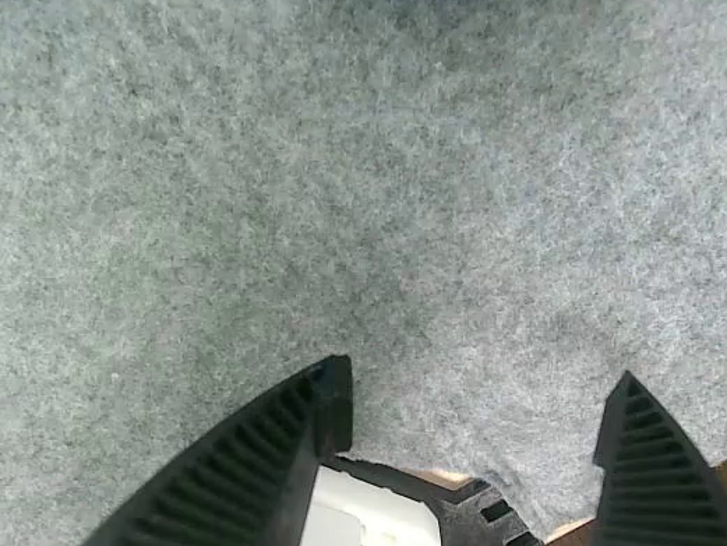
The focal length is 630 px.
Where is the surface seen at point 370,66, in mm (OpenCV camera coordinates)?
(2, -56, 171)

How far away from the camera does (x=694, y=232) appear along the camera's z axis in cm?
18.2

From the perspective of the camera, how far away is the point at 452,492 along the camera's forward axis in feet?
0.70

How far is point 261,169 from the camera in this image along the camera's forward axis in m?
0.18

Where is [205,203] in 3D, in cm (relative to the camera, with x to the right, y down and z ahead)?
(-4.6, -2.0, 18.6)

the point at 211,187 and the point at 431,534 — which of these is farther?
the point at 431,534

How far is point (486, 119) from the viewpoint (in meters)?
0.17

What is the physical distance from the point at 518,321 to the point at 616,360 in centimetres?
3.4

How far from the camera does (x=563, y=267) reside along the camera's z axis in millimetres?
187

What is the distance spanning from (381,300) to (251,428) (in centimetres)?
9.2

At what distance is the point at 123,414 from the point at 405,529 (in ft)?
0.33

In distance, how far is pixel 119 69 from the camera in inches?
6.90

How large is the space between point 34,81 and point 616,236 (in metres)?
0.17

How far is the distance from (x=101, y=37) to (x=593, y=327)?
0.538 ft

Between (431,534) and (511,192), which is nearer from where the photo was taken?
(511,192)

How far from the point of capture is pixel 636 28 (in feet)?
0.54

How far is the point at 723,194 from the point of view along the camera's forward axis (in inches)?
7.02

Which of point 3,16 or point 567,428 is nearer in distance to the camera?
point 3,16

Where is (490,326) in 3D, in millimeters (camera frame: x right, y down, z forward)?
(40, 17, 194)

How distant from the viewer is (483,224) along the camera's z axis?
0.603 ft

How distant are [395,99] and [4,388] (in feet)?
0.51
